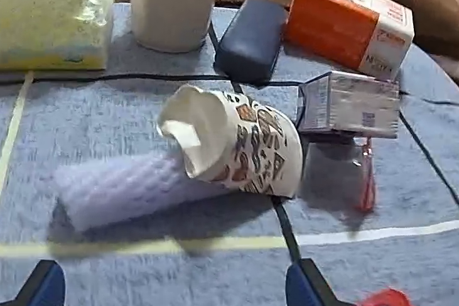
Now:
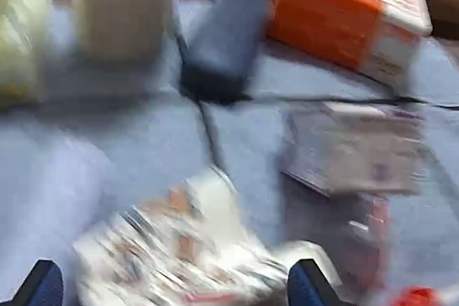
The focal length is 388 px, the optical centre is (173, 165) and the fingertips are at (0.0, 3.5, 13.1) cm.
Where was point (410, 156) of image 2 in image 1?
[391, 110]
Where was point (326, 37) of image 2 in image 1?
[333, 41]
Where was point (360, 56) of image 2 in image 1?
[360, 58]
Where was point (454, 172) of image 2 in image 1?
[433, 145]
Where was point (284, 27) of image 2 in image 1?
[298, 33]
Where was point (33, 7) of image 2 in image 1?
out of view
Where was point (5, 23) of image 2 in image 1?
[84, 7]
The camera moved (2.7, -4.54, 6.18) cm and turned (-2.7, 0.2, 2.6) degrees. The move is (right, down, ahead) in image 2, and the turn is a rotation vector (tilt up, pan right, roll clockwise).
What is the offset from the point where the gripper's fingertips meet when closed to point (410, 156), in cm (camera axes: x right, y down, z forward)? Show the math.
Match in image 1: (391, 110)
Lens distortion: too large to triangulate
Depth ≈ 14.9 cm
Right of the camera ≈ 10.5 cm
Down from the camera ≈ -0.4 cm
Offset = (right, down, depth) - fingertips = (10.5, -0.4, 14.9) - (0.0, 3.5, 13.1) = (10.5, -3.9, 1.8) cm
Between the fingers? no
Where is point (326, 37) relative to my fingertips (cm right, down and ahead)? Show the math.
Match in image 1: (333, 41)
Lens distortion: too large to triangulate
Depth ≈ 28.6 cm
Right of the camera ≈ 12.5 cm
Down from the camera ≈ -10.4 cm
Offset = (right, down, depth) - fingertips = (12.5, -10.4, 28.6) - (0.0, 3.5, 13.1) = (12.5, -13.9, 15.5) cm
Between the fingers? no
